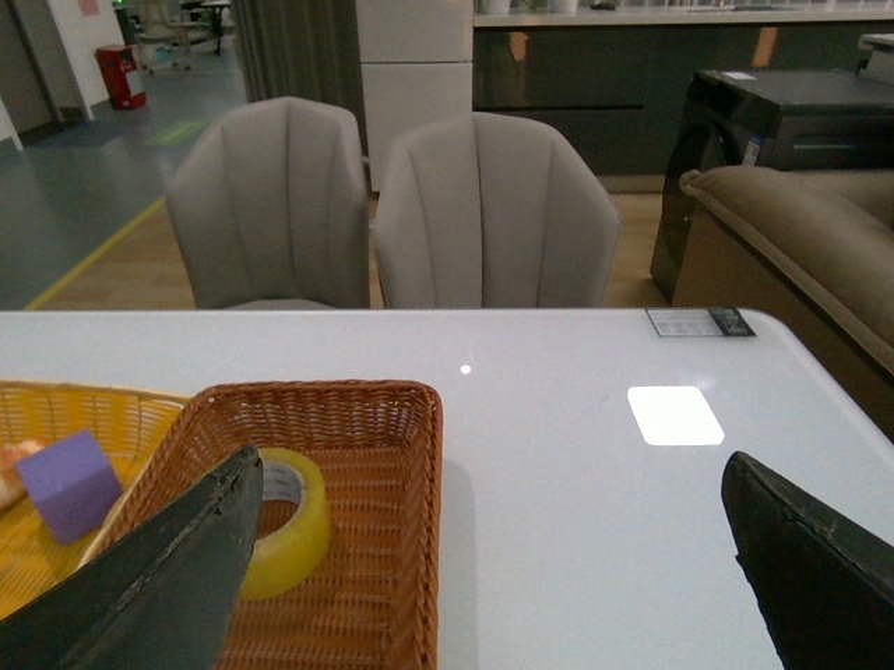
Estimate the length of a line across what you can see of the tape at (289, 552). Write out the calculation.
Actual span ≈ 11.0 cm
Edge pixels: (281, 593), (299, 454)
Span in pixels = √((299 - 281)² + (593 - 454)²) = 140 px
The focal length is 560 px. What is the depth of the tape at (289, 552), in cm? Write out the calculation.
Depth = focal length · actual span / span in pixels = 560 · 11.0 / 140 = 44.0 cm
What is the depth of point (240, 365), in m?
0.708
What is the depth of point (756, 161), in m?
1.632
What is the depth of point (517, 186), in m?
1.035
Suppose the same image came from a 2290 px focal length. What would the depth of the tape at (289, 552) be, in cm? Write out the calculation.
Depth = focal length · actual span / span in pixels = 2290 · 11.0 / 140 = 179.9 cm
